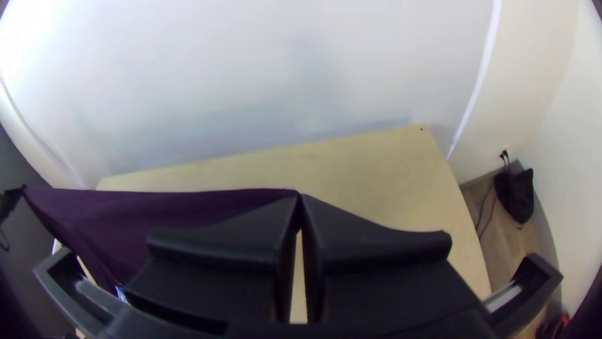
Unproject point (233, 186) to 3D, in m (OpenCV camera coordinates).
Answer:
(-0.160, 0.101, 0.483)

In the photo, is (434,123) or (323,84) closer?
(323,84)

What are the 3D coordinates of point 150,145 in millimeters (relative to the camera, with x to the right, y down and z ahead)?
(-502, 5, 591)

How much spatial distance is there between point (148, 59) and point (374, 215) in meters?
0.608

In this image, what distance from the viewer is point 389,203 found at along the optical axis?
0.393m

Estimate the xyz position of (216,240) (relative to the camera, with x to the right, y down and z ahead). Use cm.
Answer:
(-1.8, 2.1, 4.1)

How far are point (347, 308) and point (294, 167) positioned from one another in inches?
18.20

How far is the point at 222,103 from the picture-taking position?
0.515m

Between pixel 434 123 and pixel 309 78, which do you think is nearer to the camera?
pixel 309 78

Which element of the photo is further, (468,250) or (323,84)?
(323,84)

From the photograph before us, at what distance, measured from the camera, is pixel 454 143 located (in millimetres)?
725

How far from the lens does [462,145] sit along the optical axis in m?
0.722

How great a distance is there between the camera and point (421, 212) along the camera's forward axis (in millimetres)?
364

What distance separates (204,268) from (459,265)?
0.442m

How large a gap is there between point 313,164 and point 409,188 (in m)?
0.220

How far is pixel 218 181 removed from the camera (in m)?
0.500

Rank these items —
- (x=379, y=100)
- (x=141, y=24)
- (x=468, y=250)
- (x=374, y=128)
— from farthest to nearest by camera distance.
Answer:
(x=374, y=128) > (x=379, y=100) > (x=141, y=24) > (x=468, y=250)

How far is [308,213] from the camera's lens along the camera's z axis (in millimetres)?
69

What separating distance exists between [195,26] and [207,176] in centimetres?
36.5

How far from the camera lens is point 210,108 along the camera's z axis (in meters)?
0.523

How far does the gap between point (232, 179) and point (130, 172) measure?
57.7cm

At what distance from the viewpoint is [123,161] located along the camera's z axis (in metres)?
0.632

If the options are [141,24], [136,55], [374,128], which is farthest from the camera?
[374,128]
